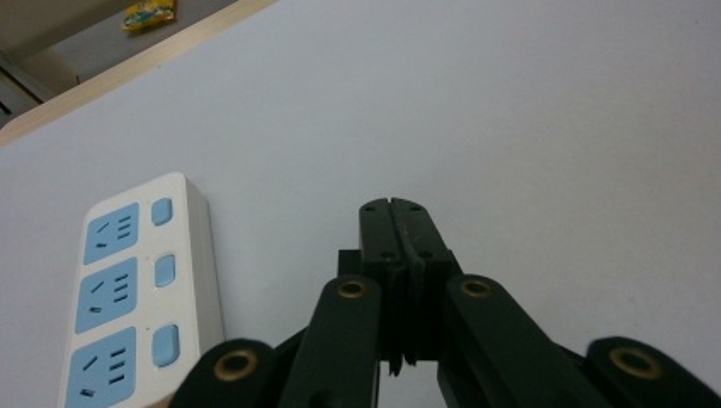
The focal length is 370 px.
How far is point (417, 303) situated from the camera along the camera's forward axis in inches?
3.10

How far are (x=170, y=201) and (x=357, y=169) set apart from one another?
4.65 inches

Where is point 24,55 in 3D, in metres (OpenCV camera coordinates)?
(-1.394, -0.620, 1.524)

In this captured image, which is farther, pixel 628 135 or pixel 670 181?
pixel 628 135

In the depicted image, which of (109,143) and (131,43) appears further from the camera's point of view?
(131,43)

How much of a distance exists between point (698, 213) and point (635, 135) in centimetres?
5.7

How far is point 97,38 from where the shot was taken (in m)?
2.220

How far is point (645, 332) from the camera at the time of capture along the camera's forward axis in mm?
163

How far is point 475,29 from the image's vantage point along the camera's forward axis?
30.7cm

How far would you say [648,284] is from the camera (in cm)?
17.3

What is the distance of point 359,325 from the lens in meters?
0.062

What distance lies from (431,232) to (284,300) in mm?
136

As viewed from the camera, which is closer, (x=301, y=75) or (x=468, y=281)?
(x=468, y=281)

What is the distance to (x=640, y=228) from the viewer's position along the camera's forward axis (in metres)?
0.189

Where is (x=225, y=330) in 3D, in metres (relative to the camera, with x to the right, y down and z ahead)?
(-0.075, 0.070, 0.203)

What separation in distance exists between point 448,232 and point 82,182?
0.291 metres

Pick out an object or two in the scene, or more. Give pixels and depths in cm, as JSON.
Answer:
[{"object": "power strip", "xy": [128, 289], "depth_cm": 19.4}]

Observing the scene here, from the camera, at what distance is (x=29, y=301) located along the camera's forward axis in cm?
24.1
